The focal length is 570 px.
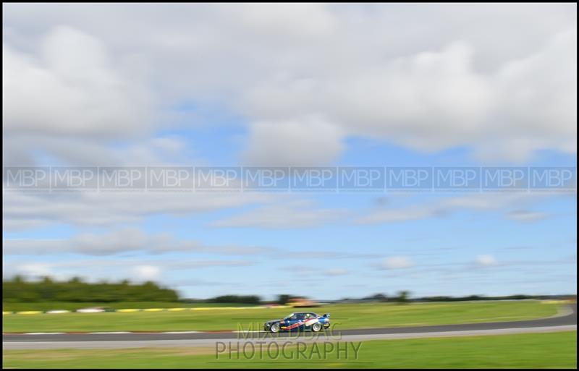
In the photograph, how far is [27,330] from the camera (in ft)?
124

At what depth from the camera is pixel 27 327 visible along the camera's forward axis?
40.6 meters

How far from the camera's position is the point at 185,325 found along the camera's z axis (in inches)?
1566

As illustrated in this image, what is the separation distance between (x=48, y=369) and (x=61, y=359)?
2.76m

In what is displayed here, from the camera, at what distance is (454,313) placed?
4381 centimetres

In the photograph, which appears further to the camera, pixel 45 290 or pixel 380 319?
pixel 45 290

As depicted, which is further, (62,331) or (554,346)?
(62,331)

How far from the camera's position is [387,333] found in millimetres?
30859

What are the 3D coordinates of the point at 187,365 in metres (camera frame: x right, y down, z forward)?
(-3.45, 6.08, 19.20)

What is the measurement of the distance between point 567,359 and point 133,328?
87.9 ft

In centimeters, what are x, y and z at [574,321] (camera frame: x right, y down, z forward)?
(1856, 887, 3712)

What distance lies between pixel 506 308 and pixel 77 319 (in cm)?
3543

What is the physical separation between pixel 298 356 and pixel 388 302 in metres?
30.2

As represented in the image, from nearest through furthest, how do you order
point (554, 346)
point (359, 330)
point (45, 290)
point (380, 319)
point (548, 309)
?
point (554, 346) → point (359, 330) → point (380, 319) → point (548, 309) → point (45, 290)

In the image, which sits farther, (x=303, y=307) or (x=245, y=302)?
(x=245, y=302)

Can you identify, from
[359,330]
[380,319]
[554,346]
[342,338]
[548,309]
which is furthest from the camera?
[548,309]

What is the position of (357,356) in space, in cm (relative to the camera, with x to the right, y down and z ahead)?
(246, 620, 2069)

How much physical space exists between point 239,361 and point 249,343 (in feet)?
17.3

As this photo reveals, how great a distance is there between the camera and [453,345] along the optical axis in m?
24.0

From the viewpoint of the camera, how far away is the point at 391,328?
33.8 metres

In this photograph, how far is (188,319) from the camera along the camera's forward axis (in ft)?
143

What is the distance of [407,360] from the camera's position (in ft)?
63.9

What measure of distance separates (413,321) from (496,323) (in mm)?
5287
